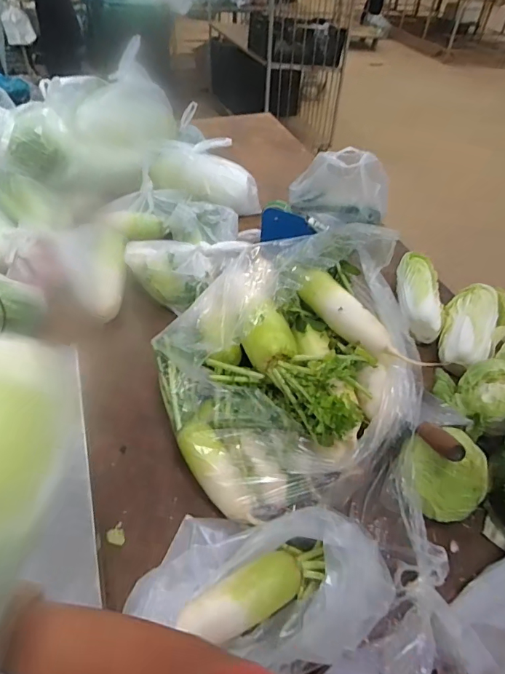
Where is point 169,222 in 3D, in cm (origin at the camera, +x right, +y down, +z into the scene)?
(-22.8, -31.7, 121.0)

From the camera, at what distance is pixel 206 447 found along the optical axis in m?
0.694

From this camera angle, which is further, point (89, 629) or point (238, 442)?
point (238, 442)

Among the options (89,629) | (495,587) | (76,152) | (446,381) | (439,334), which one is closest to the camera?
(89,629)

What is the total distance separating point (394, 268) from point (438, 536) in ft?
2.310

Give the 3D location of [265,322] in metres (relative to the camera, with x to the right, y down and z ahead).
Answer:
(0.024, -0.025, 0.771)

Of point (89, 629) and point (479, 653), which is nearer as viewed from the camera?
point (89, 629)

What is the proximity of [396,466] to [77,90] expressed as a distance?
1442mm

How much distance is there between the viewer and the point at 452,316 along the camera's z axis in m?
1.056

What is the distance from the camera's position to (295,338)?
0.801 m

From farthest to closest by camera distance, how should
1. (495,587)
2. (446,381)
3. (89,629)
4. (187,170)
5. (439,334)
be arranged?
(187,170) > (439,334) > (446,381) > (495,587) > (89,629)

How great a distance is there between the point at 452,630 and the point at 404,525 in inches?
5.87

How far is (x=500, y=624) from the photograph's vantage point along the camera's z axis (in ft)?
2.164

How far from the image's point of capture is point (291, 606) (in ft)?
2.047

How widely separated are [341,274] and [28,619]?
781 millimetres

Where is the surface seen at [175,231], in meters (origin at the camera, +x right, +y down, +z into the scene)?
(-0.206, -0.283, 1.177)

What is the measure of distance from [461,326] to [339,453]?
0.508 metres

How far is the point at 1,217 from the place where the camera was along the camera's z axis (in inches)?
41.91

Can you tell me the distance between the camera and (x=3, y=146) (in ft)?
3.530

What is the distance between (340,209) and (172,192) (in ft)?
1.709

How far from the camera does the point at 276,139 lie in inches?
79.14

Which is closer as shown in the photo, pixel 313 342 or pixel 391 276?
pixel 313 342

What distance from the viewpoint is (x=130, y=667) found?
13.59 inches
